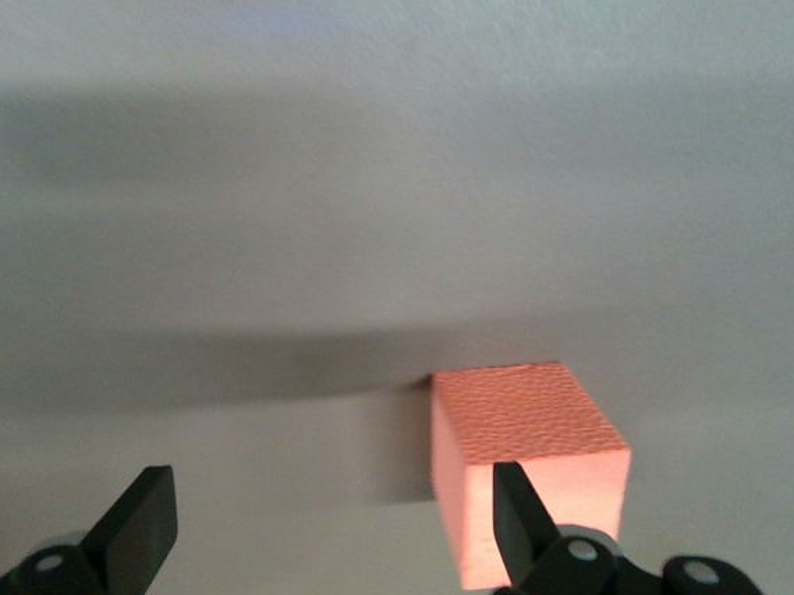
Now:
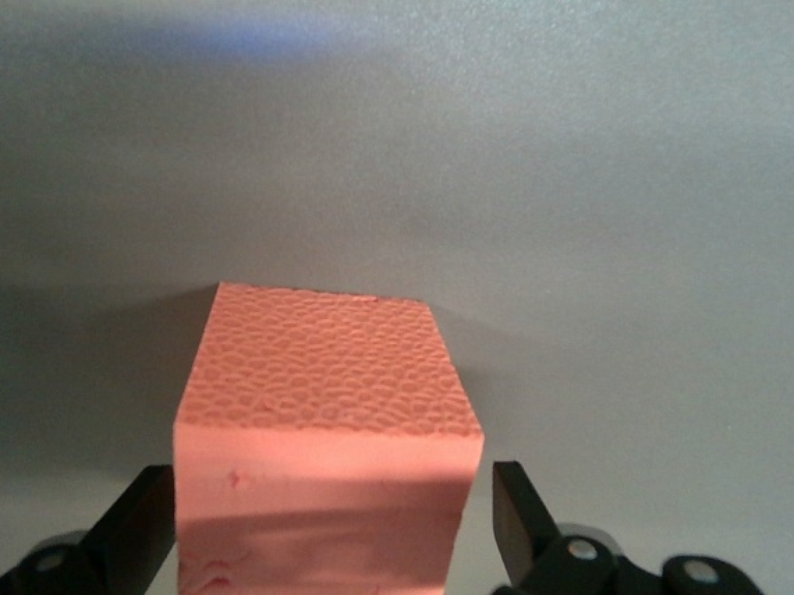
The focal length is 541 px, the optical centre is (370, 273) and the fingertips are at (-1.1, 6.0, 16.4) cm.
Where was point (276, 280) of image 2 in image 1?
[464, 365]
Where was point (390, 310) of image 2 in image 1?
[542, 373]
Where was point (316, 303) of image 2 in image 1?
[496, 376]
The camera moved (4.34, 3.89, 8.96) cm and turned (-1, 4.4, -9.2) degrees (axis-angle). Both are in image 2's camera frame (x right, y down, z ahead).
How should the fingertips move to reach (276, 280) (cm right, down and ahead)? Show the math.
Same point in image 1: (464, 365)
Lens distortion: small
Corrected for the turn = (464, 365) rotated by (1, -4.4, 9.2) degrees = (407, 365)
Parallax in x = 407 - 276 = 131 px
Pixels from centre = 407 - 370 = 37 px
Depth = (focal length * move right - pixels from centre * move ahead) / parallax = (541 * 4.34 - 37 * 8.96) / 131 = (2347.94 - 331.52) / 131 = 2016.42 / 131 = 15.4 cm
Right of the camera = (x - centre x) * depth / focal length = (276 - 370) * 15.4 / 541 = -2.7 cm
Down from the camera = (y - centre y) * depth / focal length = (280 - 273) * 15.4 / 541 = 0.2 cm
Offset = (right, down, depth) - fingertips = (-2.7, 0.2, 15.4) - (-1.1, 6.0, 16.4) = (-1.6, -5.8, -1.0) cm
Between the fingers? no
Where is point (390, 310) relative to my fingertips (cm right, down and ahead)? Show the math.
Same point in image 1: (542, 373)
Lens distortion: small
Corrected for the turn = (542, 373) rotated by (1, -4.4, 9.2) degrees = (480, 384)
Parallax in x = 480 - 390 = 90 px
Pixels from centre = 480 - 370 = 110 px
Depth = (focal length * move right - pixels from centre * move ahead) / parallax = (541 * 4.34 - 110 * 8.96) / 90 = (2347.94 - 985.6) / 90 = 1362.34 / 90 = 15.1 cm
Right of the camera = (x - centre x) * depth / focal length = (390 - 370) * 15.1 / 541 = 0.6 cm
Down from the camera = (y - centre y) * depth / focal length = (310 - 273) * 15.1 / 541 = 1.0 cm
Offset = (right, down, depth) - fingertips = (0.6, 1.0, 15.1) - (-1.1, 6.0, 16.4) = (1.7, -5.0, -1.3) cm
Between the fingers? no
